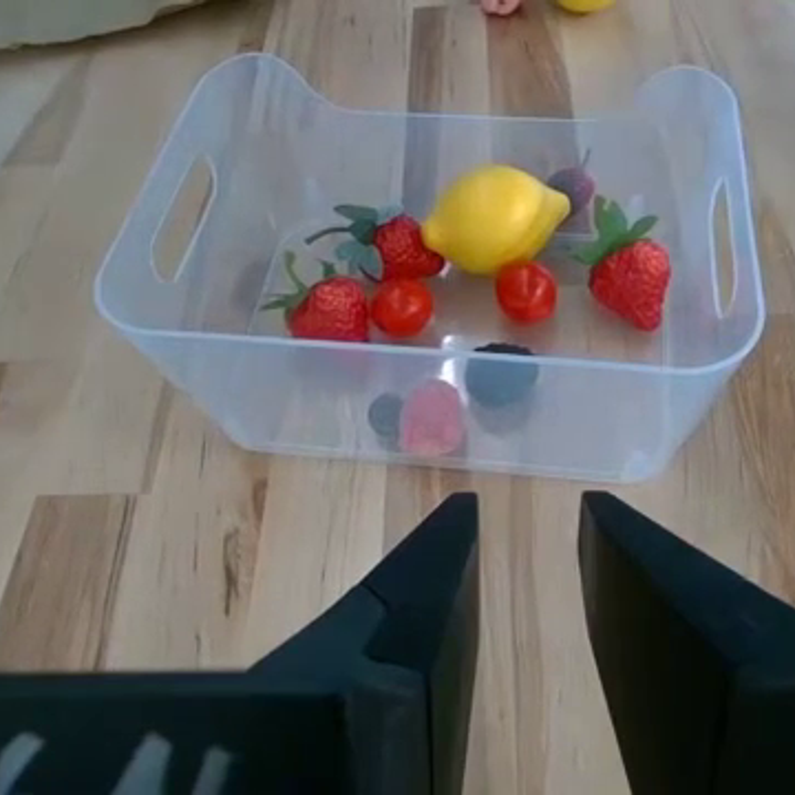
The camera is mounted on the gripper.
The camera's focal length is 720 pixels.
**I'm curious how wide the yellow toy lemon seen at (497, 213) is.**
I'd put it at 44mm.

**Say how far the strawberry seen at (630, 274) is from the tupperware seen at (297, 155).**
165mm

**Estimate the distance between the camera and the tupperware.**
About 333mm.

